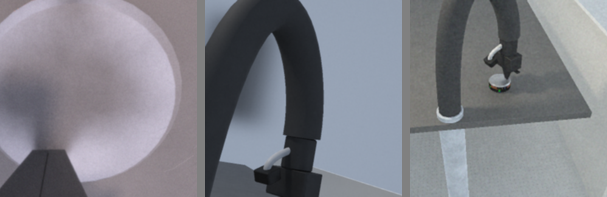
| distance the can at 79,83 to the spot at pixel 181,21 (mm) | 64 |
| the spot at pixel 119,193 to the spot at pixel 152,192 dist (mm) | 21 |
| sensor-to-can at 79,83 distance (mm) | 94 |
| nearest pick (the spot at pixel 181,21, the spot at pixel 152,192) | spot at pixel 181,21 |
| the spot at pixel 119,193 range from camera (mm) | 164 |
